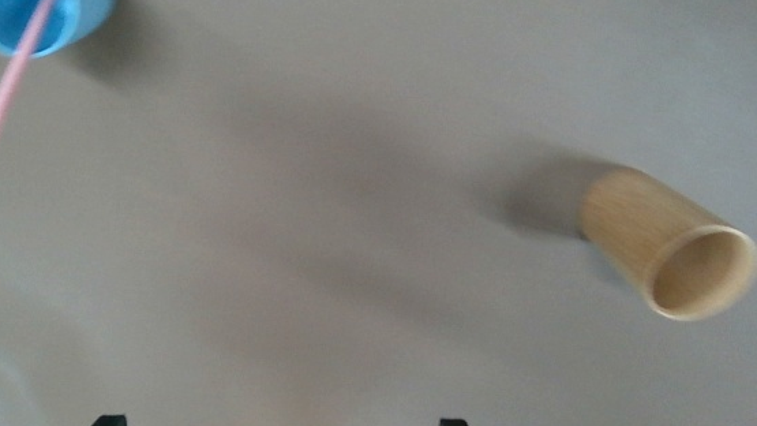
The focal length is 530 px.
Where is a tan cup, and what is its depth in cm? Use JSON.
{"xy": [694, 269], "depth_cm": 42.7}
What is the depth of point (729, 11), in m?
0.429
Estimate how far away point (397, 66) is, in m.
0.451
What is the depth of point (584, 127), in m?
0.474
